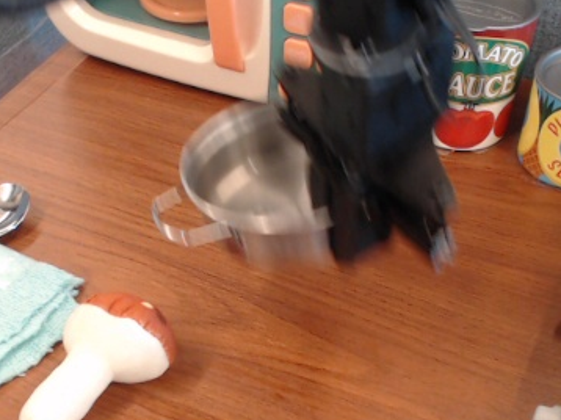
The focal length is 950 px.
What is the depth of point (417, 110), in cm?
36.2
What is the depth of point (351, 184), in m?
0.392
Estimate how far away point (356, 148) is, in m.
0.361
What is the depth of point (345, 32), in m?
0.328
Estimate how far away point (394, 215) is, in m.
0.376
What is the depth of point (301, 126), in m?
0.404
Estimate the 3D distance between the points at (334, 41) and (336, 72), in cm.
1.2
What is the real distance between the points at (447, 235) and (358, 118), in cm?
5.7
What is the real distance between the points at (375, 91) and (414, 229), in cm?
5.7
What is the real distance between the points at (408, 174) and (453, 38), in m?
0.051
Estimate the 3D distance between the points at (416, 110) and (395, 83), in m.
0.021
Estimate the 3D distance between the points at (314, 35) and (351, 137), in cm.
4.1
